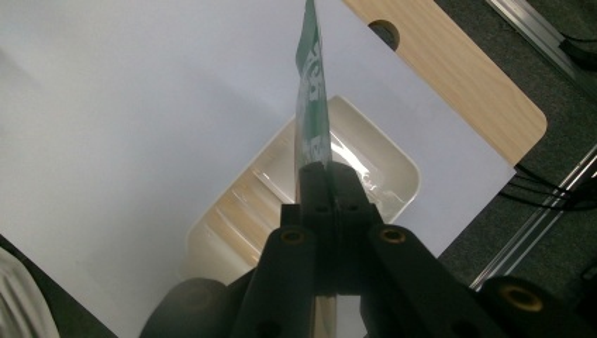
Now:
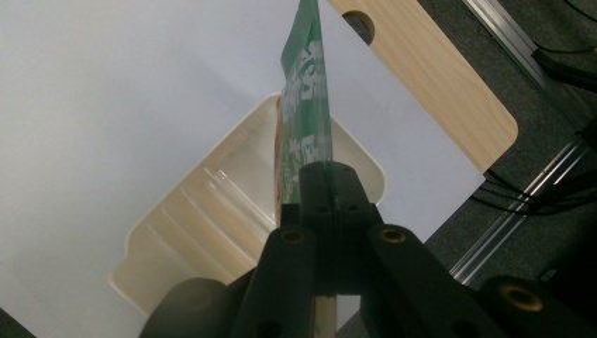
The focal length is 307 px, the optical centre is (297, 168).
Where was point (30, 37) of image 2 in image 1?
[98, 66]
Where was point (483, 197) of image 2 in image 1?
[515, 194]
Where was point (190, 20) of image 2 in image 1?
[232, 40]
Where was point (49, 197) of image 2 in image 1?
[117, 204]
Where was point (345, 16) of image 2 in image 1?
[371, 25]
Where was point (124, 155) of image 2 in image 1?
[179, 164]
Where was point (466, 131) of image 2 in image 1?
[494, 127]
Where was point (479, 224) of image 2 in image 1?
[512, 221]
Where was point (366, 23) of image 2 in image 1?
[391, 30]
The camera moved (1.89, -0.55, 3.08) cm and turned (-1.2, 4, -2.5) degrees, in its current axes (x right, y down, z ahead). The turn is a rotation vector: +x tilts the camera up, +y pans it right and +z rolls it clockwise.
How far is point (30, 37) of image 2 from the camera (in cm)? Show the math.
Match in image 1: (98, 66)
Lens distortion: small
With the camera's turn undone = (98, 66) rotated by (1.2, -4, 2.5) degrees = (70, 44)
Disparity in x = 70 - 30 = 40 px
Pixels from centre = 70 - 297 = -227 px
Depth = (focal length * move right - pixels from centre * move ahead) / disparity = (307 * 1.89 - (-227) * 3.08) / 40 = (580.23 - (-699.16)) / 40 = 1279.39 / 40 = 32.0 cm
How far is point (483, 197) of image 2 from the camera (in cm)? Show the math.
Match in image 1: (515, 194)
Lens distortion: small
With the camera's turn undone = (515, 194) rotated by (1.2, -4, 2.5) degrees = (483, 195)
Disparity in y = 195 - 197 = -2 px, too small to triangulate
Depth ~ 111.0 cm
